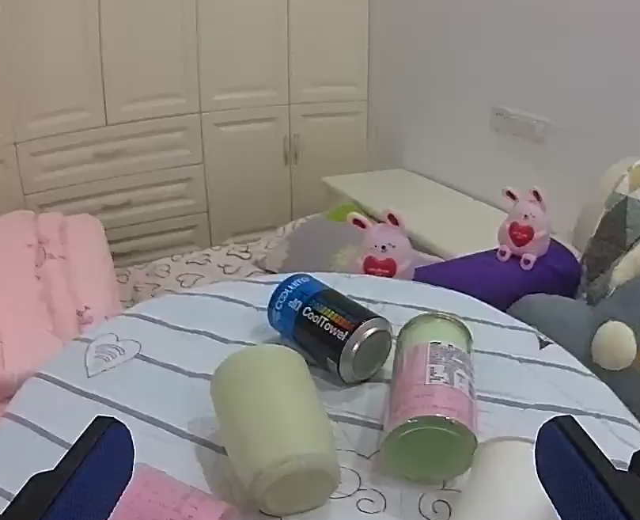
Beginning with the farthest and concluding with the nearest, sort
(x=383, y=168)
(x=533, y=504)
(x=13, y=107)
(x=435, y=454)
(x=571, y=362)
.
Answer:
(x=383, y=168), (x=13, y=107), (x=571, y=362), (x=435, y=454), (x=533, y=504)

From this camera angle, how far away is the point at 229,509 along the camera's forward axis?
0.25 metres

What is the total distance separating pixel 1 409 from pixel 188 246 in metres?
1.47

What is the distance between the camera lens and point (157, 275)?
157.2 centimetres

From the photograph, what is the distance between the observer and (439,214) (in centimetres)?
155.6

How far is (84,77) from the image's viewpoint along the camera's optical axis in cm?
168.4

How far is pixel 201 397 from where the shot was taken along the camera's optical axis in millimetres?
400

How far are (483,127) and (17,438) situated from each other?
1614mm

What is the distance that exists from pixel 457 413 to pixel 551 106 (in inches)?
50.52

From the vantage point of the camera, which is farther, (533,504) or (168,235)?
(168,235)

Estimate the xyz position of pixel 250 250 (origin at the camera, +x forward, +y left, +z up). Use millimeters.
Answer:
(1718, 246, 34)

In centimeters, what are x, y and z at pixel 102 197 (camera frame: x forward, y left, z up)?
(189.1, 90.9, 26.7)

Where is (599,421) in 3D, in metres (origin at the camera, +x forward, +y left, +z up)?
(0.351, -0.238, -0.136)

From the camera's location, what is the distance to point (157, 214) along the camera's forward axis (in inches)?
79.78

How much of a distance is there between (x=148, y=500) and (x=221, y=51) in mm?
1951

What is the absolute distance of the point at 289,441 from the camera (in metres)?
0.28

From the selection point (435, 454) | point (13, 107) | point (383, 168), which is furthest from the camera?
point (383, 168)

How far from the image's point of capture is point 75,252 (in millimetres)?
1245

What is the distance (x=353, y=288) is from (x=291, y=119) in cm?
169.6

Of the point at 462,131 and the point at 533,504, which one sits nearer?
the point at 533,504

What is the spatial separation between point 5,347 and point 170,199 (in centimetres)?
134.2

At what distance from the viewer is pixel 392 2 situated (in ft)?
6.17

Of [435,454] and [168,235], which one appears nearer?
[435,454]
